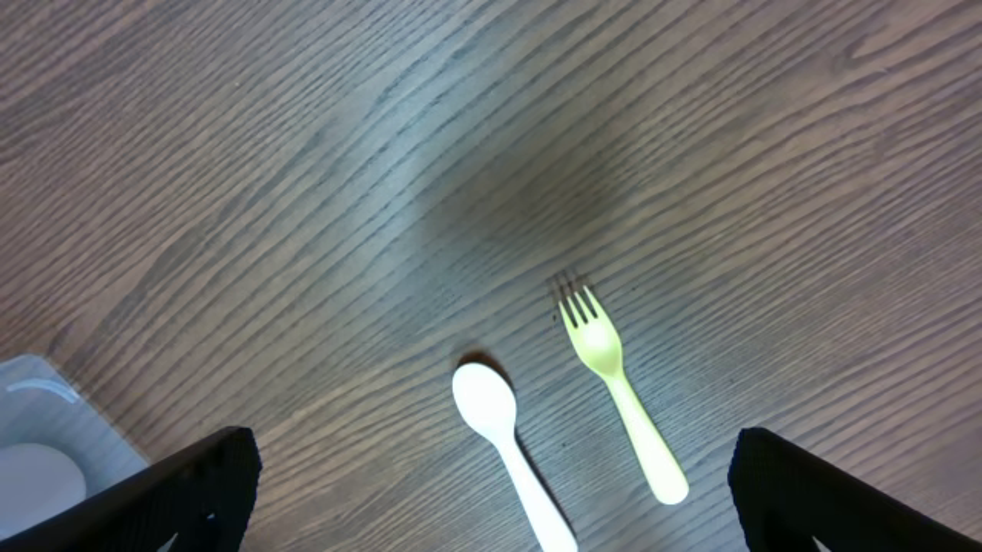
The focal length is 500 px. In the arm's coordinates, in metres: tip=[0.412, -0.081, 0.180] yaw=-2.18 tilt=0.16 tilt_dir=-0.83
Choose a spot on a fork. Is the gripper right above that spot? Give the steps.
Fork: pixel (594, 338)
Spot straight below the gripper: (476, 246)
Error right in the image ≈ 0.067 m
Error up in the image ≈ -0.051 m
Image right, in the arm's axes = (cos(yaw), sin(yaw)) = (cos(-2.18), sin(-2.18)) = (-0.572, -0.820)
Image up, in the arm's axes = (-sin(yaw), cos(yaw)) = (0.820, -0.572)
Move = error right × image right + error up × image up = 0.067 × (-0.572, -0.820) + (-0.051) × (0.820, -0.572) = (-0.080, -0.026) m
Target = tip + move = (0.412, -0.081) + (-0.080, -0.026) = (0.332, -0.107) m
Length of the move = √((-0.080)² + (-0.026)²) = 0.084 m
Lined up (within 0.02 m)? 0.084 ≥ 0.02, so no
